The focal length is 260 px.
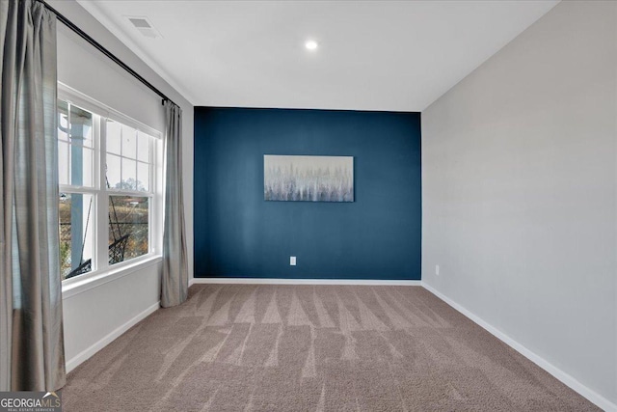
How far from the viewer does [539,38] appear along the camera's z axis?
2.09 metres

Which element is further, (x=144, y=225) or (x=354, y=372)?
(x=144, y=225)

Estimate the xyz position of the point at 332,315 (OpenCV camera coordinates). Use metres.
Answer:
(0.27, 1.23, 3.00)

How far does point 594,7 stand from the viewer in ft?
5.57

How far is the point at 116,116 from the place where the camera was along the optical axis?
2.45 metres

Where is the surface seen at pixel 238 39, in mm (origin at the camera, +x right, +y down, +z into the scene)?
(-619, -1477, 2344)

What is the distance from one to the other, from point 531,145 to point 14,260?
3620 millimetres

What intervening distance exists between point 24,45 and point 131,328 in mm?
2397

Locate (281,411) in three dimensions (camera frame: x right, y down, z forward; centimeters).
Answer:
(-16, 124, 160)

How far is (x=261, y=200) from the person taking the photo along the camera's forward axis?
416 cm

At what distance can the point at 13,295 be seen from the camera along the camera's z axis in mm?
1458

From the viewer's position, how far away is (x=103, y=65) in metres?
2.26

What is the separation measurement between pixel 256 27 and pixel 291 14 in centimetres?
33

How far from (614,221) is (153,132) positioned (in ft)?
13.1

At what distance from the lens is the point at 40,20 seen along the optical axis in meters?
1.59

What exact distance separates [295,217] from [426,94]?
2523mm

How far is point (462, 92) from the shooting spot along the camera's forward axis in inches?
122

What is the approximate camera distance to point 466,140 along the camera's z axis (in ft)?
10.0

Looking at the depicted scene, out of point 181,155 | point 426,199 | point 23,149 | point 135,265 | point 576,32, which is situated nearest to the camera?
point 23,149

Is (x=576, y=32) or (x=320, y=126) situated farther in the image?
(x=320, y=126)

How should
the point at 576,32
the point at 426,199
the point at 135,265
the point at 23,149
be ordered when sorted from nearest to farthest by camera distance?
1. the point at 23,149
2. the point at 576,32
3. the point at 135,265
4. the point at 426,199

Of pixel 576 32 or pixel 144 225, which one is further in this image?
pixel 144 225

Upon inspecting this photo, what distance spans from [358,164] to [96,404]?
3828mm
